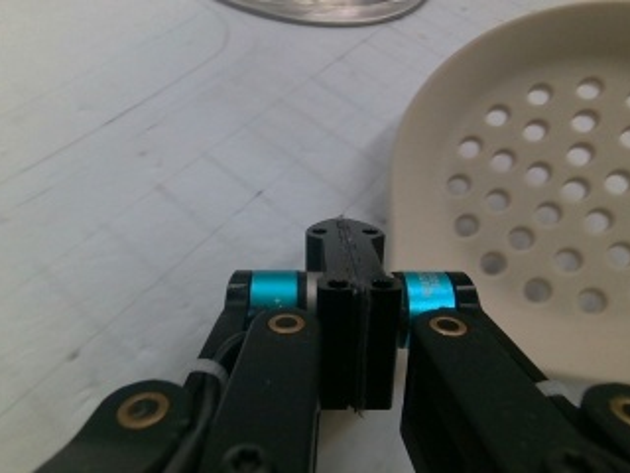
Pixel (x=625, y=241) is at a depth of 0.12 meters.
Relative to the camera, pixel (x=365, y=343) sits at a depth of 0.07 meters.
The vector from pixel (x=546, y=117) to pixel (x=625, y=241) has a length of 0.04 meters.
